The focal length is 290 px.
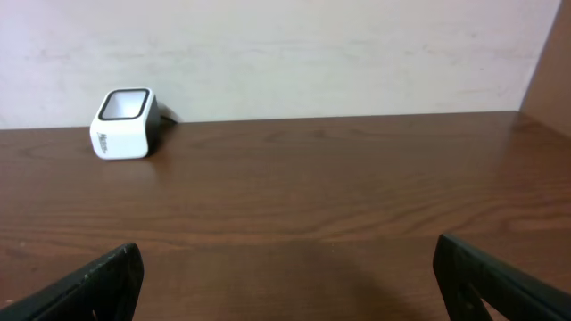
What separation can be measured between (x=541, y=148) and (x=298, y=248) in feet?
1.598

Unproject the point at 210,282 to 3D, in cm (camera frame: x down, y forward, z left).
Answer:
(11.8, 27.7, 7.0)

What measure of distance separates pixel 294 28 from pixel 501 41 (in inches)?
15.93

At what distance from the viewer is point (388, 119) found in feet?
1.995

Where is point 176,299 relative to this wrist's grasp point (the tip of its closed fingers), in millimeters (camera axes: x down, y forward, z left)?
(93, 167, 97)

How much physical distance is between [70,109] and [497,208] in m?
0.756

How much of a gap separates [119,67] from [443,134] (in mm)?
629

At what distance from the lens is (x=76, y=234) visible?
0.332 m

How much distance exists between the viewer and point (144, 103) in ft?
1.586

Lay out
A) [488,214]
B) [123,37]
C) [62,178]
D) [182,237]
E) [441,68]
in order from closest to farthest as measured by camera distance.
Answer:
[182,237] → [488,214] → [62,178] → [123,37] → [441,68]

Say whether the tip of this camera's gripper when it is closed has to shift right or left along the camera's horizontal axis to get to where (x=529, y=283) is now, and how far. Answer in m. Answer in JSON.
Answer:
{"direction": "right", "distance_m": 0.055}

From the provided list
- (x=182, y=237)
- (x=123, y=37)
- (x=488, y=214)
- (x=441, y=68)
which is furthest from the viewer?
(x=441, y=68)

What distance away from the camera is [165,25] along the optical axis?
0.512 meters

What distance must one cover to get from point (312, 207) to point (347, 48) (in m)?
0.335

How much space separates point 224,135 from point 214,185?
0.160 meters

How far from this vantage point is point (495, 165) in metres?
0.456

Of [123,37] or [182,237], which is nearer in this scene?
[182,237]

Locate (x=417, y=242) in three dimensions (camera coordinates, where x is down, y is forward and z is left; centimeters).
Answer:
(9.2, 31.8, -14.8)

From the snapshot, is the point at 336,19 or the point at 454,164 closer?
the point at 454,164

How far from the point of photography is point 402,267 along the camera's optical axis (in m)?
0.290

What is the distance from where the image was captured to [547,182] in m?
0.416

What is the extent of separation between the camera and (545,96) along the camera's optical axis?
57.2 cm

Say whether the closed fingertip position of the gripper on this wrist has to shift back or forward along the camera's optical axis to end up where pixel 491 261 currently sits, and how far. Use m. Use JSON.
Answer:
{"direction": "back", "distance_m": 0.021}

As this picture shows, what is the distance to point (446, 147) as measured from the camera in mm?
504

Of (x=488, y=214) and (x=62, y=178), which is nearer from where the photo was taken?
(x=488, y=214)

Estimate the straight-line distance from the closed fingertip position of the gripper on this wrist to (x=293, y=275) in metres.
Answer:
0.205

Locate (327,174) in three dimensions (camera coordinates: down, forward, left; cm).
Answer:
(2.3, 43.5, -6.7)
